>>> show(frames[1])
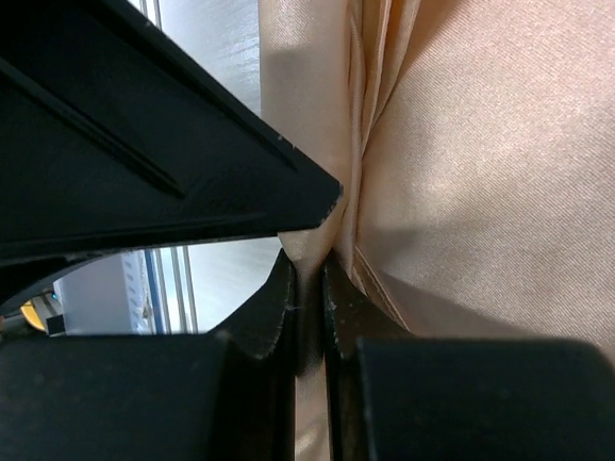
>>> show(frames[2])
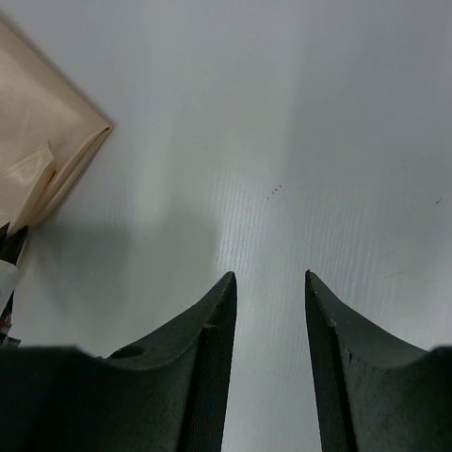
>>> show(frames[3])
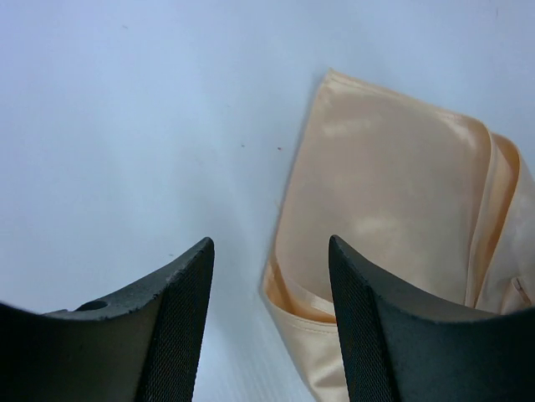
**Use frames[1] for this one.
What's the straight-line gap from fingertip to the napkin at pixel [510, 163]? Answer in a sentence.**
From the fingertips, the distance to the napkin at pixel [510, 163] comes to 7.6 centimeters.

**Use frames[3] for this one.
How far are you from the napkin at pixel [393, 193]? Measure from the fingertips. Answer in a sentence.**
From the fingertips, the distance to the napkin at pixel [393, 193] comes to 15.3 centimeters.

